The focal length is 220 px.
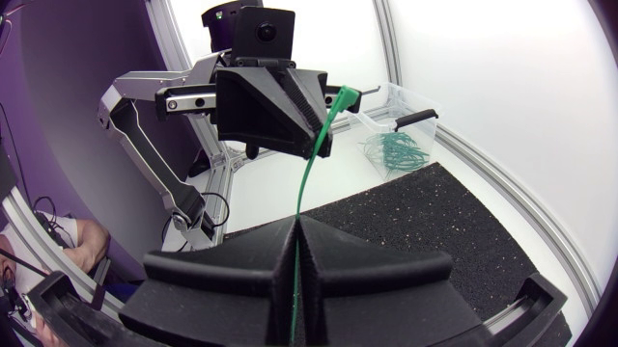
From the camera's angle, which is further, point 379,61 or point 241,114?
point 379,61

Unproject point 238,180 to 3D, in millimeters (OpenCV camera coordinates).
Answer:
(-206, 62, 722)

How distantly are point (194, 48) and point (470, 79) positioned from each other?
2.731 feet

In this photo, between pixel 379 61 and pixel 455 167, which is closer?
pixel 455 167

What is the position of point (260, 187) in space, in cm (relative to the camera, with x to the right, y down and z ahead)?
(-12.0, 7.6, 65.6)

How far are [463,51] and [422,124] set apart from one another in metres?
0.240

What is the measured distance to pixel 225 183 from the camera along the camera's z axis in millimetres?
669

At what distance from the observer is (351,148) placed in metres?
0.695

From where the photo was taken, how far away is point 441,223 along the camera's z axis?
36.0 cm

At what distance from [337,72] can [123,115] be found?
0.675 m

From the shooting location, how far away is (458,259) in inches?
11.20

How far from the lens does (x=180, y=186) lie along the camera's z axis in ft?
1.400

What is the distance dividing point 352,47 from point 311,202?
0.557m

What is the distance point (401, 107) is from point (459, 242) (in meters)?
0.445

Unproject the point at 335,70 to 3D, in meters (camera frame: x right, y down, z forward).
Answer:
(0.127, -0.328, 0.730)

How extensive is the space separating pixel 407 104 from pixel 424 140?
0.136 meters

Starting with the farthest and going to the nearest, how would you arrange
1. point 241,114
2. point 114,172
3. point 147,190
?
point 147,190 → point 114,172 → point 241,114

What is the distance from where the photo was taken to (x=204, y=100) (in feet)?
0.445

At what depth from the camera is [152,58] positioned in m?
1.374

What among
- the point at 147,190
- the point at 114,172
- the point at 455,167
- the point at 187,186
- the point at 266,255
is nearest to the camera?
the point at 266,255

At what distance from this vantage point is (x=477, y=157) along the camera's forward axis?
0.433 m

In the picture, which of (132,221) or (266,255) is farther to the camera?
(132,221)

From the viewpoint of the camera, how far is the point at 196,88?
0.139 metres
